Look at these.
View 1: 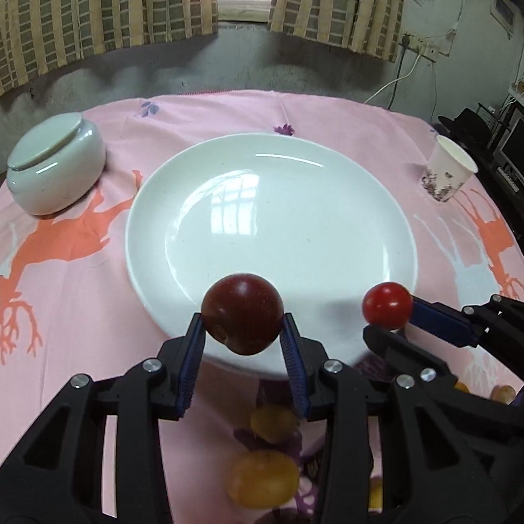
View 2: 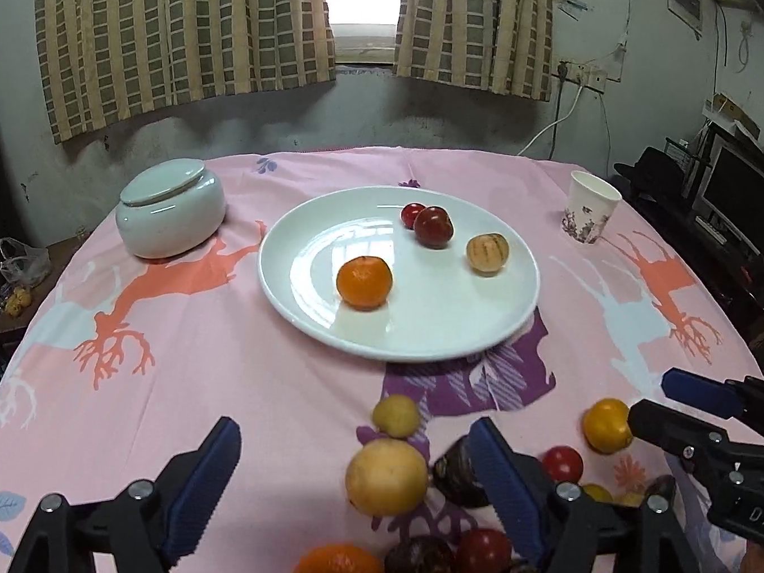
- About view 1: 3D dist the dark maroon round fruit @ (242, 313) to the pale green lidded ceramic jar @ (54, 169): 24.1 cm
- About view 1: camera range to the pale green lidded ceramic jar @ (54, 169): 19.1 cm
